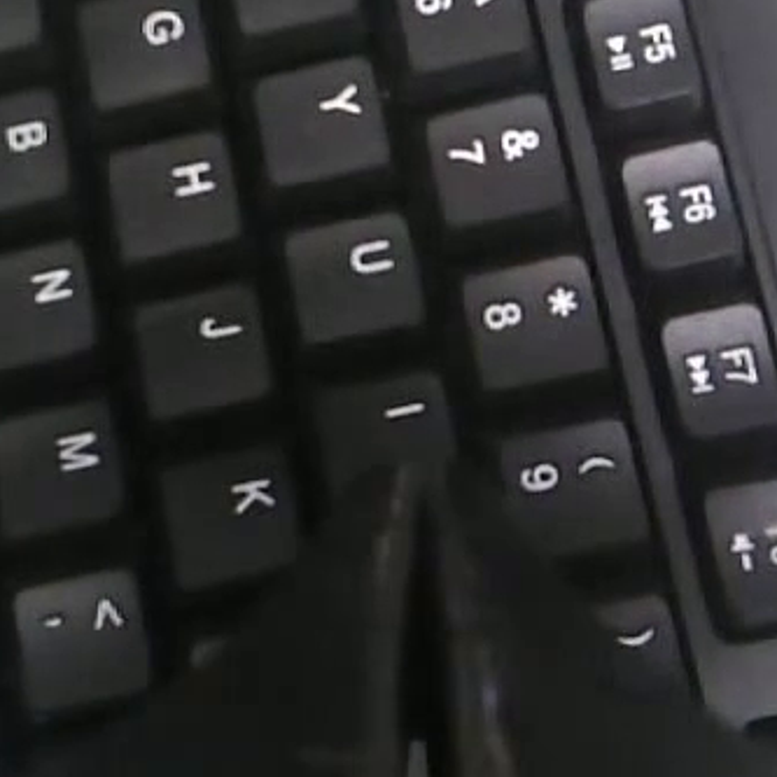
In the plane at right angles to the fingers, the tool must move to align with the keyboard at x=192, y=145 by 1.1 in to the left and 1.6 in up.
The gripper's remaining advance to be level with the keyboard at x=192, y=145 is 1.3 in.
